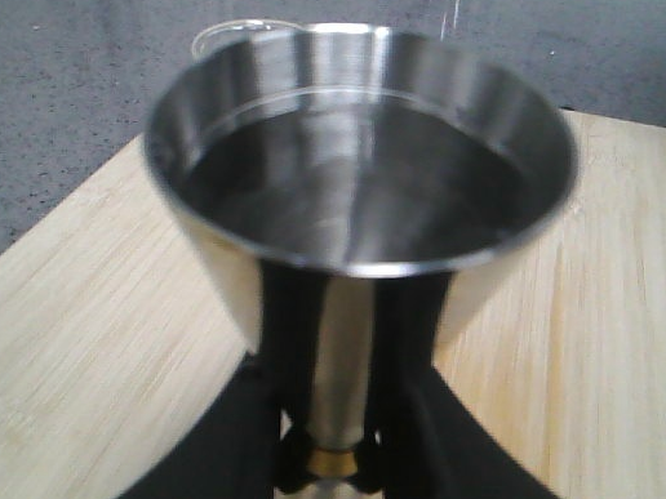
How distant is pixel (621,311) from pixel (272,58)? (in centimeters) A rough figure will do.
17 cm
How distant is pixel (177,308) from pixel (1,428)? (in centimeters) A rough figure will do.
6 cm
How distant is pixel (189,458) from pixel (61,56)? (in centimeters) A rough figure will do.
37 cm
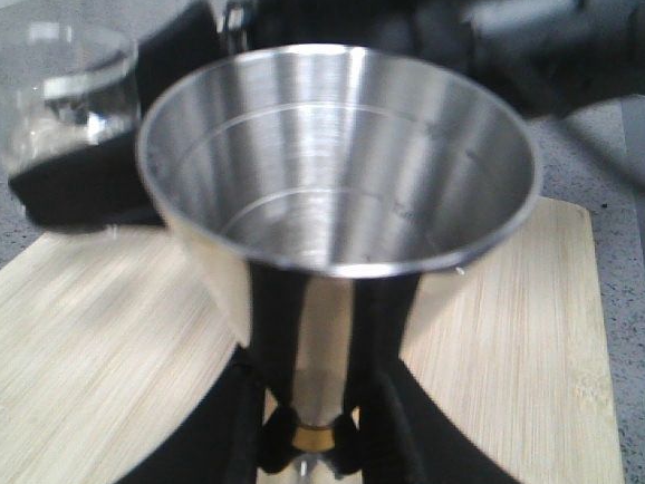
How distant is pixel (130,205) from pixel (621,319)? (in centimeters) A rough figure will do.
26 cm
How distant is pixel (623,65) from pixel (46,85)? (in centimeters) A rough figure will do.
18 cm
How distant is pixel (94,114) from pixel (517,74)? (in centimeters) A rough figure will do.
13 cm
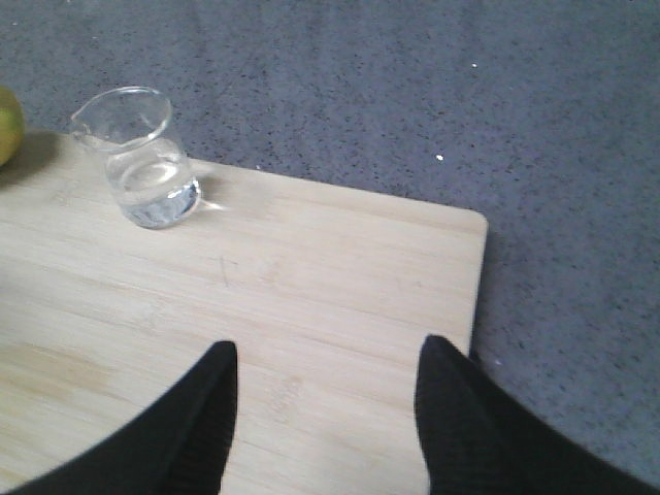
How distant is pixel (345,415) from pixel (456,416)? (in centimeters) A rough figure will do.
13 cm
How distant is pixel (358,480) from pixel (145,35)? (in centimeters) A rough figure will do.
42 cm
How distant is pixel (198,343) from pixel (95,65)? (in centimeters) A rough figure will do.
31 cm
